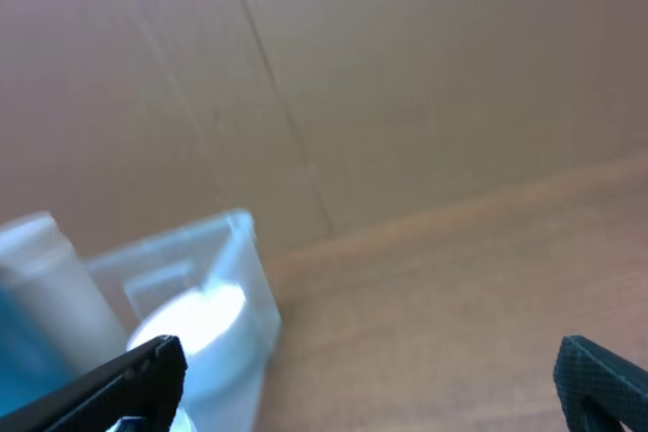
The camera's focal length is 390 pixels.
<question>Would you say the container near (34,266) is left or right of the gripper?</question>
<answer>left</answer>
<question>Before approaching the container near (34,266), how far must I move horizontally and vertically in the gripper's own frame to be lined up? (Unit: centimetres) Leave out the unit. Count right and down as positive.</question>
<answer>[-30.4, 11.8]</answer>
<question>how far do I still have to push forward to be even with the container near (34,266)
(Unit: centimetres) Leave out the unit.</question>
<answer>23.0</answer>
